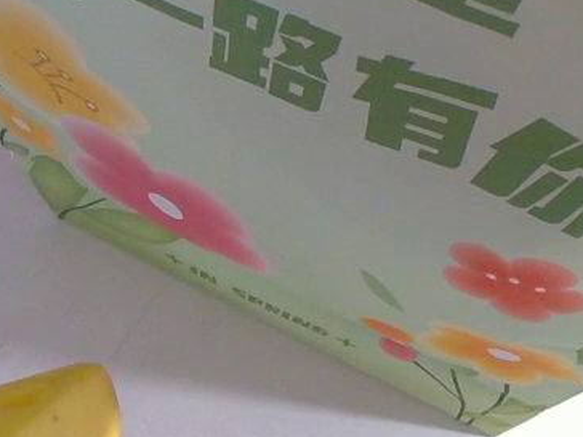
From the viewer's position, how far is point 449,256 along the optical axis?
131mm

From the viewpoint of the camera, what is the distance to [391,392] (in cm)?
25.7

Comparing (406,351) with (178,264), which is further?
(178,264)

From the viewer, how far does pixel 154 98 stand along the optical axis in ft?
0.43

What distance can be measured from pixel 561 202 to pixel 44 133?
15.2 cm

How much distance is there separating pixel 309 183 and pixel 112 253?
0.566 ft

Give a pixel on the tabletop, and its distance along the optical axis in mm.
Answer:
[178,420], 254 mm

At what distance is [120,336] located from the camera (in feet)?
0.88

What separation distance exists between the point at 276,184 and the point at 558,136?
70mm

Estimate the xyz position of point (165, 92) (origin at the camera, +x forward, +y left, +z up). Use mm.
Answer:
(126, 25, 25)

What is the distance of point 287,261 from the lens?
0.18m

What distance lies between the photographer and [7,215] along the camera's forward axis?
0.29m

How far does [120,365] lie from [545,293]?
7.33 inches

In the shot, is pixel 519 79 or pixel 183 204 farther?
pixel 183 204

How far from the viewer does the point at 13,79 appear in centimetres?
16.6

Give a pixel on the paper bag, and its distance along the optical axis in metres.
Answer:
(385,18), 0.079 metres

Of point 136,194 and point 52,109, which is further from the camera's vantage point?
point 136,194

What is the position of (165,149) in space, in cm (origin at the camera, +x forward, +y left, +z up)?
(15.3, 2.9, 1.7)

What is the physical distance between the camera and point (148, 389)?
0.26 meters
